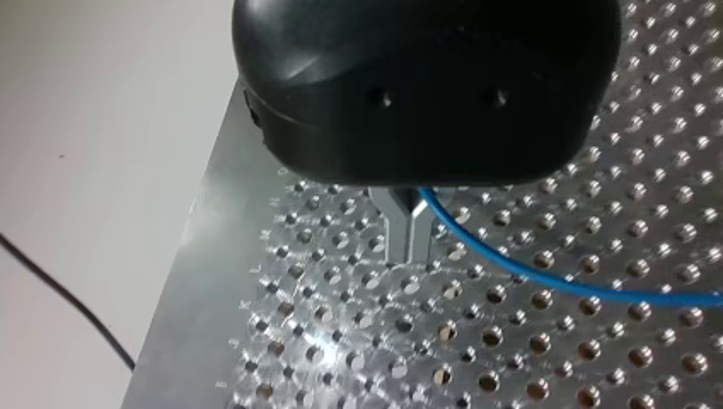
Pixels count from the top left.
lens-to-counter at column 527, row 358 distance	226 mm.
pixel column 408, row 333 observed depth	242 mm.
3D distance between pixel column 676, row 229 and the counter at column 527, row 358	91 mm.
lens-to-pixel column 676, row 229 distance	237 mm.
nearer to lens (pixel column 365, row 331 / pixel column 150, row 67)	Pixel column 365, row 331.
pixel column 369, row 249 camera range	263 mm.
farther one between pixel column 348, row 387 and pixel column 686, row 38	Pixel column 686, row 38.
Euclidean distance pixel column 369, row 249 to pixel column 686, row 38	207 mm.
